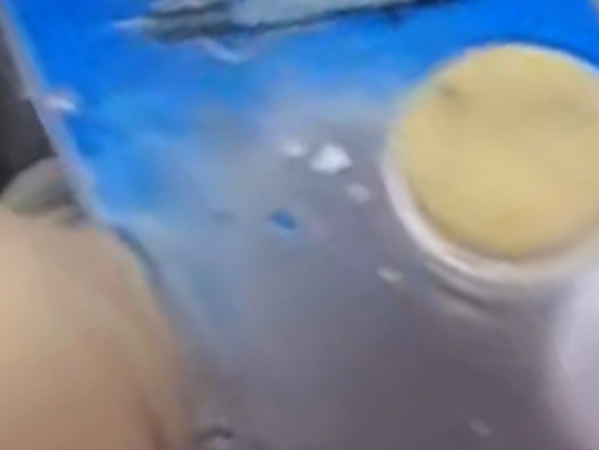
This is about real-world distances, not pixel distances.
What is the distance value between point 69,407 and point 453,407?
0.513 feet

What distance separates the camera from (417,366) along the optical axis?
68.1 centimetres

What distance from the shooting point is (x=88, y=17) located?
2.453ft

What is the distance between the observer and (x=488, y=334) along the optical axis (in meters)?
0.684

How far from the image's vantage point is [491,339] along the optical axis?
0.684m

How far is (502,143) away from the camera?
67.8cm

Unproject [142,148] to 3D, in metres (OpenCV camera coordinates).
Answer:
(-0.068, -0.033, 0.726)

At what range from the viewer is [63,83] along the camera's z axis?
738mm

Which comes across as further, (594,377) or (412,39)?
(412,39)

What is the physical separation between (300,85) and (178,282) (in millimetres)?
107

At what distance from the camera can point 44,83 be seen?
0.737 metres

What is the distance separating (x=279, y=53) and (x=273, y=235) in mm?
89

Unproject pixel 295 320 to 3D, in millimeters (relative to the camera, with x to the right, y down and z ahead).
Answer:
(-2, 40, 688)

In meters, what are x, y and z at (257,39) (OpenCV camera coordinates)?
(-0.019, -0.083, 0.743)

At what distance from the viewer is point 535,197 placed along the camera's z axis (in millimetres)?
672

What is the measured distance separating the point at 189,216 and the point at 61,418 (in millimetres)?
119

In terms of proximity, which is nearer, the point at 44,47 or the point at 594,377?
the point at 594,377

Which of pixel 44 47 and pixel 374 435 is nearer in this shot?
pixel 374 435

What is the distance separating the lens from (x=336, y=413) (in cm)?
67.2

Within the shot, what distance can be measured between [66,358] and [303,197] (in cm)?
13.5

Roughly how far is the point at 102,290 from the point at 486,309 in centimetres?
16.1
